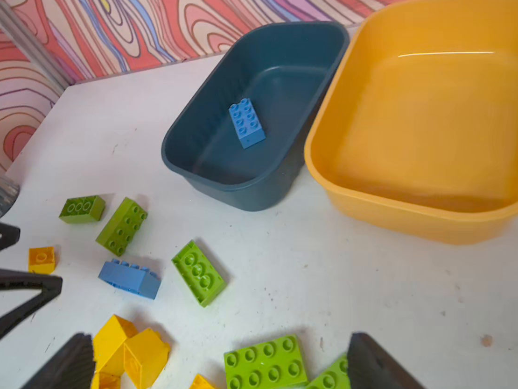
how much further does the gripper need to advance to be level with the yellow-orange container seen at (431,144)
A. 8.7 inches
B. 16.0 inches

A

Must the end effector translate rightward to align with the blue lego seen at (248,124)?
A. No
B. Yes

B

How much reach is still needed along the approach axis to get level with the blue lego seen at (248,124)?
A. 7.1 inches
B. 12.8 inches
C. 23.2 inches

B

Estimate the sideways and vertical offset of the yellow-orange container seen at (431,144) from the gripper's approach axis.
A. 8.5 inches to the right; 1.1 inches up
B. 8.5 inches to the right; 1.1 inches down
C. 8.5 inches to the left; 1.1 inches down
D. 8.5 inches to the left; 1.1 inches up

B

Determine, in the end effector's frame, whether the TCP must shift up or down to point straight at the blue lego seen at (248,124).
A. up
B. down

B

